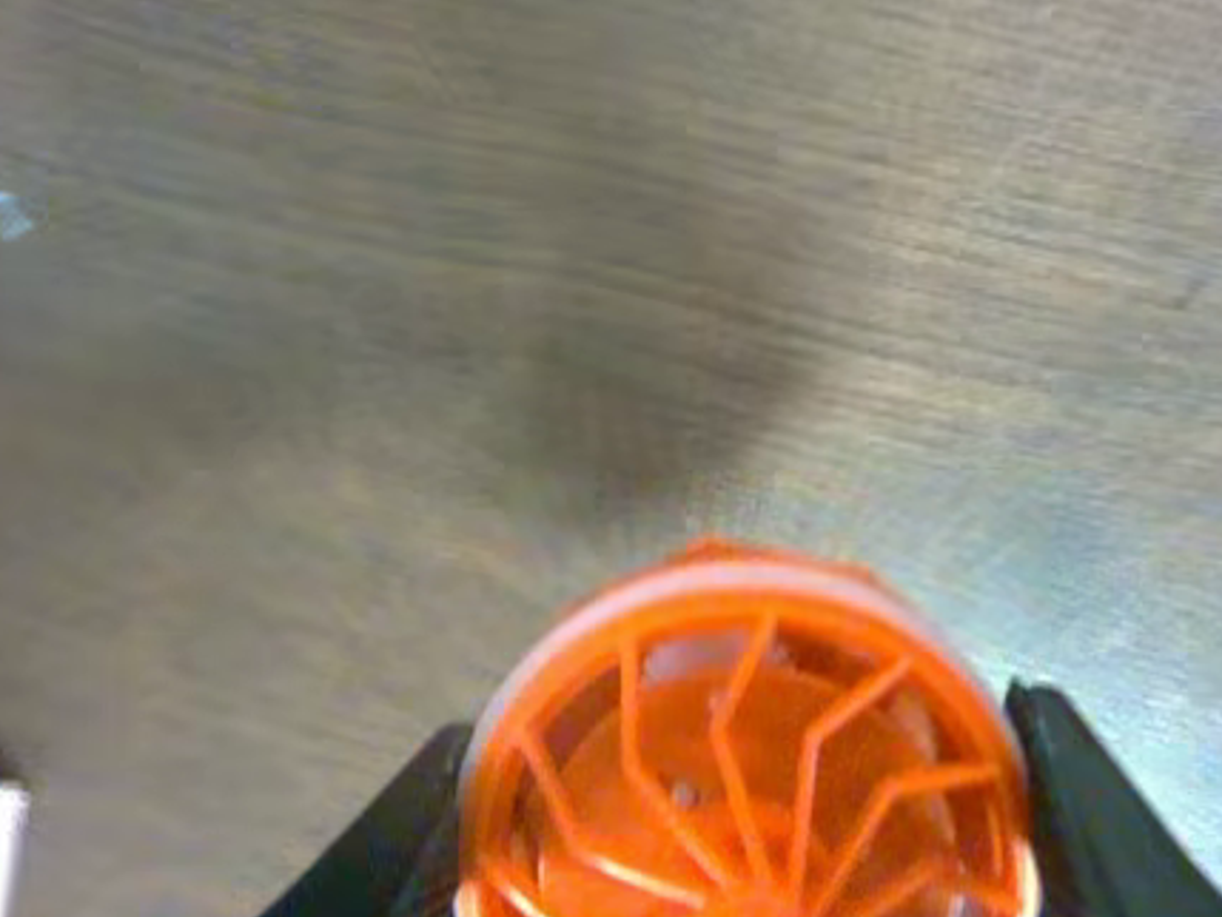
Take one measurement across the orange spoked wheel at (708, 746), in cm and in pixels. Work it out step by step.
True span ~ 4.8 cm
Endpoints: (474, 746), (1012, 746)
Apparent span = 1012 - 474 = 538 px
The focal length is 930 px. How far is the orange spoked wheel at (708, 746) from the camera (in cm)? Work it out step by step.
Depth = focal length * true span / apparent span = 930 * 4.8 / 538 = 8.3 cm
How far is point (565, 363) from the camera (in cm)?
14.1
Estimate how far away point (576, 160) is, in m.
0.138
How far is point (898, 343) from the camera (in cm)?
13.8
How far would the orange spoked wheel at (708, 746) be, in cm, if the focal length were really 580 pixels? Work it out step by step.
Depth = focal length * true span / apparent span = 580 * 4.8 / 538 = 5.2 cm
